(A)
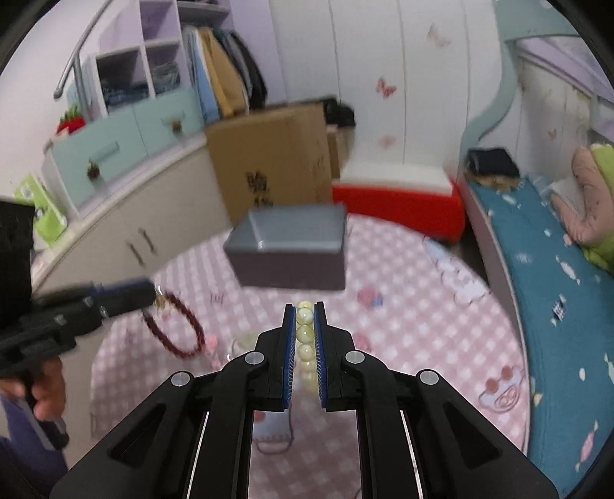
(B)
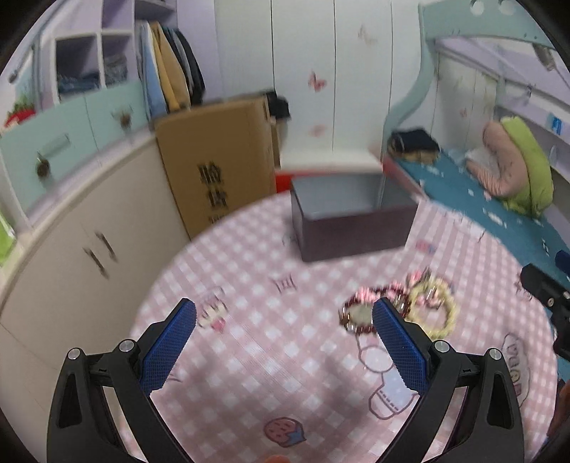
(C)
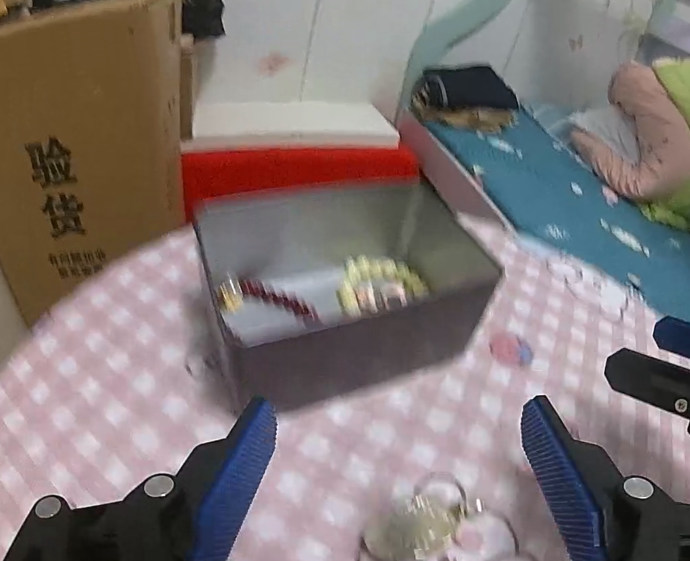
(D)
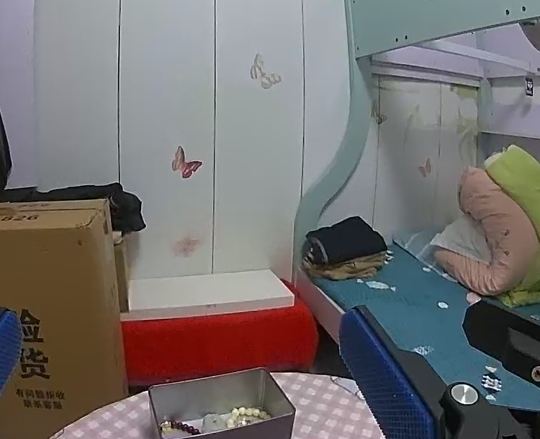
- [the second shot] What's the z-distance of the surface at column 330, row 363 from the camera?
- 169 millimetres
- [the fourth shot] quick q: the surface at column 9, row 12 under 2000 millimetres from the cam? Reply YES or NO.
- YES
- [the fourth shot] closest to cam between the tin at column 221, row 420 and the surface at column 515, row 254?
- the tin at column 221, row 420
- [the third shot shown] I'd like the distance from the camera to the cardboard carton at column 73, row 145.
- 643 millimetres
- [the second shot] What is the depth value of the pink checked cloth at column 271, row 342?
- 189 millimetres
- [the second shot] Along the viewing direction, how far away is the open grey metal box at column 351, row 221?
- 225 millimetres
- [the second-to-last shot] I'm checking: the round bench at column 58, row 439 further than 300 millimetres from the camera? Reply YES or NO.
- NO
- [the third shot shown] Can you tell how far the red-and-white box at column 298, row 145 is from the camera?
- 1222 millimetres
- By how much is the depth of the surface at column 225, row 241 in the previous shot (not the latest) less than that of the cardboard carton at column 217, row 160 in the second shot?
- 582 millimetres
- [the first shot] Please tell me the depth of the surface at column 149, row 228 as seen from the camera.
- 743 millimetres
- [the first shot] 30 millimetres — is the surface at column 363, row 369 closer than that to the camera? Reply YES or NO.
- NO
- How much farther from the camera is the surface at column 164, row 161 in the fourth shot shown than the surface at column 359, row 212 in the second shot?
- 1385 millimetres
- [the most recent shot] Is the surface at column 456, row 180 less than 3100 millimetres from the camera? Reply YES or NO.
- YES
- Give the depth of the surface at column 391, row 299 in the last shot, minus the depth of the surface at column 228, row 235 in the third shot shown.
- 1217 millimetres
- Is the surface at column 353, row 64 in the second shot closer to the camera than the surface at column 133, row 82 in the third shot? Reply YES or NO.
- NO
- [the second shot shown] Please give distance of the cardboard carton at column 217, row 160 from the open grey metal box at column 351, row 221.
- 746 millimetres
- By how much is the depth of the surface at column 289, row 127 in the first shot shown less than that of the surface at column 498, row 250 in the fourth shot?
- 654 millimetres
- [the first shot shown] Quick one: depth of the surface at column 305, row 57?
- 1080 millimetres
